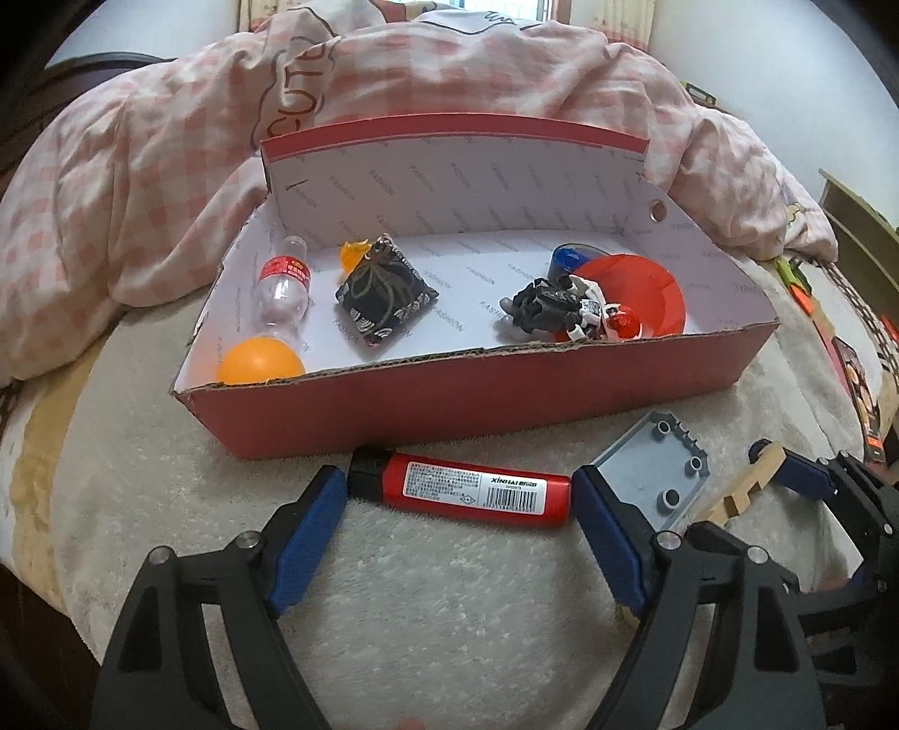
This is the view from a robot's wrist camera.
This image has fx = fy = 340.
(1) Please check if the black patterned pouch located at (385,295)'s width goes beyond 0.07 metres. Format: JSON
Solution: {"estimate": false}
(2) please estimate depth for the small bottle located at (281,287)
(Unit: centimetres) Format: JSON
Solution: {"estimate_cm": 15.1}
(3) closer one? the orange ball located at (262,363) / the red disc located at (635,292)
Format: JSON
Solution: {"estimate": "orange ball"}
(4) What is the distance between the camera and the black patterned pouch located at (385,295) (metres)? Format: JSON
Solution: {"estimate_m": 0.149}
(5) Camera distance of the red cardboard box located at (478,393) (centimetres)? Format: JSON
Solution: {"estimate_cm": 10.9}
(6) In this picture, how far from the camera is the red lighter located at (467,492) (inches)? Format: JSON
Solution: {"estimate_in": 4.4}
